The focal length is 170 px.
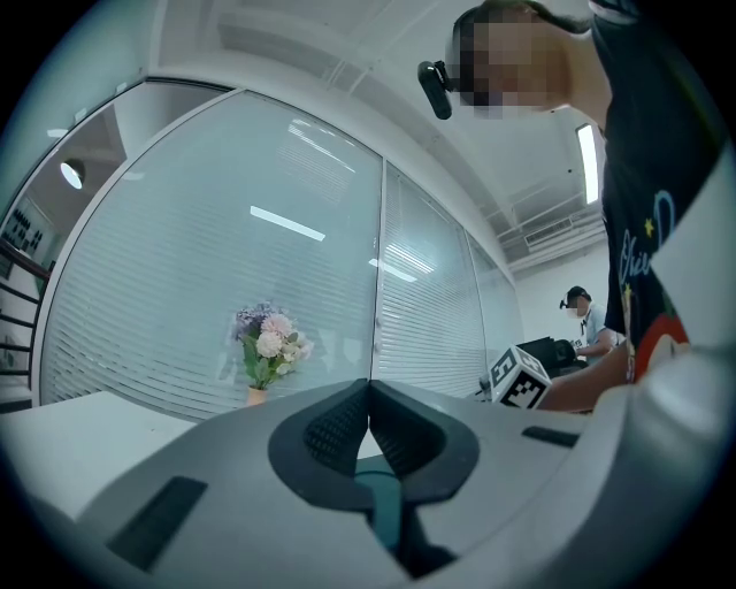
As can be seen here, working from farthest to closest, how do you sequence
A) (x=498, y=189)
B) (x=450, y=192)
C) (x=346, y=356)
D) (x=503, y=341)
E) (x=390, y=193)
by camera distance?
(x=498, y=189), (x=450, y=192), (x=503, y=341), (x=390, y=193), (x=346, y=356)

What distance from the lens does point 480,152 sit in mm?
1681

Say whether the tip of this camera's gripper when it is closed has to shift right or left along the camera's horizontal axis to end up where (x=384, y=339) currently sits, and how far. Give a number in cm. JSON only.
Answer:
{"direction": "right", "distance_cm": 5.5}

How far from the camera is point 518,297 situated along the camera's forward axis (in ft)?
8.27

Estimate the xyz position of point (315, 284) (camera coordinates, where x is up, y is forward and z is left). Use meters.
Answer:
(0.032, 0.555, 0.173)

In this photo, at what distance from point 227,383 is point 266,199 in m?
0.59

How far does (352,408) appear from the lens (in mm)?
85

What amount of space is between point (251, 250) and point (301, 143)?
2.222ft

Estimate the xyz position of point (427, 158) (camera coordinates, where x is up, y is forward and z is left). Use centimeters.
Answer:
(169.3, 176.4, -73.0)

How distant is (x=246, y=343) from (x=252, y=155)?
0.73m

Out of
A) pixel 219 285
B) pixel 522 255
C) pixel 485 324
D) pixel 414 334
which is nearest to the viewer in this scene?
pixel 219 285

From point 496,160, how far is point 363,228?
2533mm

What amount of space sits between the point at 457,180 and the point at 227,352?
309.2 cm

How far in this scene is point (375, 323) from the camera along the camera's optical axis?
0.64 metres

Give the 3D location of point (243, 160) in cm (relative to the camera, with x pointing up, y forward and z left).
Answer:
(52.9, 49.2, 49.1)

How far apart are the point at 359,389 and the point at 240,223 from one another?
60.5 cm

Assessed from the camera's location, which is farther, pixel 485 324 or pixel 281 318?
pixel 485 324

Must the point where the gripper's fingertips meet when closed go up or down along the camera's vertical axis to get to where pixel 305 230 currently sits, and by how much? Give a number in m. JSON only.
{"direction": "up", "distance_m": 0.283}

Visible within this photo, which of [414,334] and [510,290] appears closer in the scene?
[414,334]

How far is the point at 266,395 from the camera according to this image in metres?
0.33

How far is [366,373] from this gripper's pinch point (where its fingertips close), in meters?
0.51

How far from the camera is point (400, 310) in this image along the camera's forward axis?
0.74 metres

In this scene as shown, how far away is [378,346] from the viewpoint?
2.042 feet

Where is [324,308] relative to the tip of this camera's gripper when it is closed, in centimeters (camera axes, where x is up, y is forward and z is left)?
(0.7, 44.4, 14.9)

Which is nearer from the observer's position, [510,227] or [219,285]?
[219,285]

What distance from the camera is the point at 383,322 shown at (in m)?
0.66

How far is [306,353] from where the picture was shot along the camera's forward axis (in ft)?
1.15
